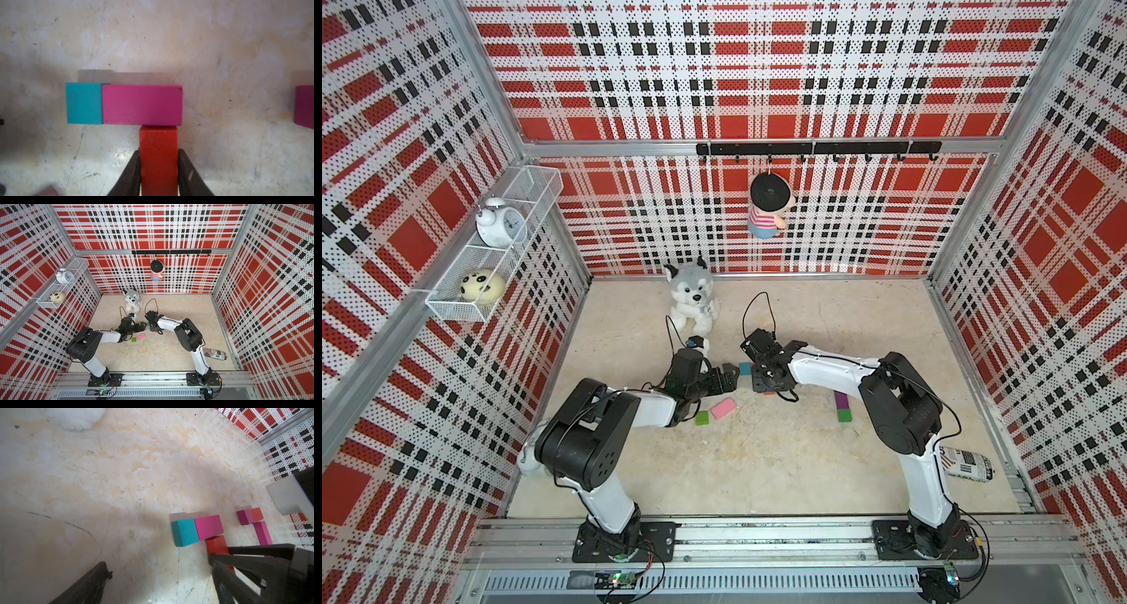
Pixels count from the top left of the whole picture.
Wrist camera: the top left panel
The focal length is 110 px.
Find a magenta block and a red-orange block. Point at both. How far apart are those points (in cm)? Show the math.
Magenta block: at (142, 105), depth ≈ 8.2 cm
Red-orange block: at (158, 135), depth ≈ 8.2 cm
Difference in the image plane ≈ 2.5 cm
Depth difference = 8.2 − 8.2 = 0.0 cm
Total distance = √(difference in the image plane² + depth difference²) = √(2.5² + 0.0²) = 2.5 cm
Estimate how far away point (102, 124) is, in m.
0.10
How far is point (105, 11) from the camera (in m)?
0.09
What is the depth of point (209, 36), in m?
0.09
